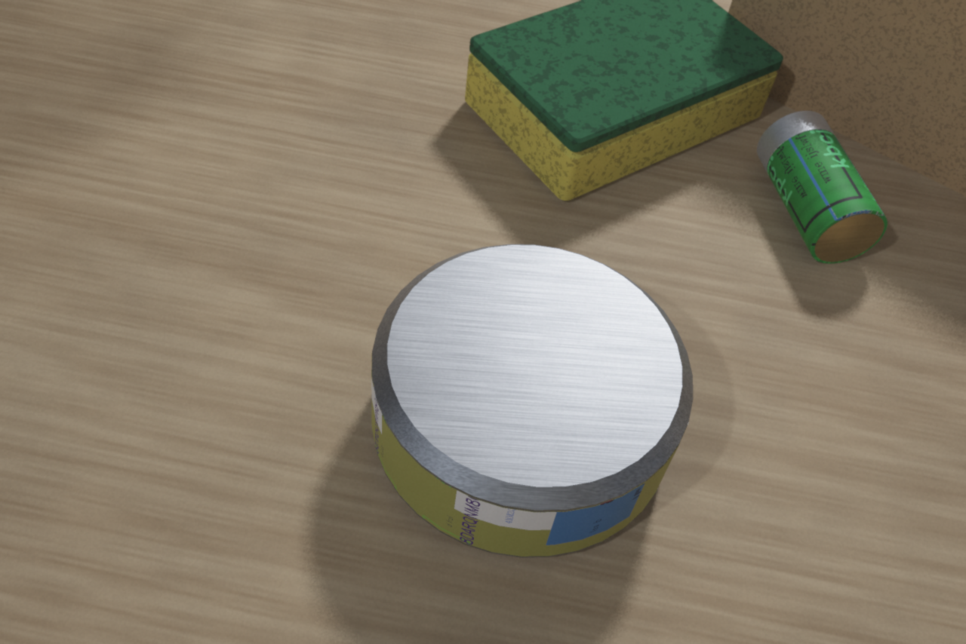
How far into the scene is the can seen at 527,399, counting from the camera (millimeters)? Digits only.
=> 235
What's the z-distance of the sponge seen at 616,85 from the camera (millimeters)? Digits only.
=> 325
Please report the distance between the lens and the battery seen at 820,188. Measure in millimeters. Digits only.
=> 311
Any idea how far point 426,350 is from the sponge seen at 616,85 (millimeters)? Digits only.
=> 137
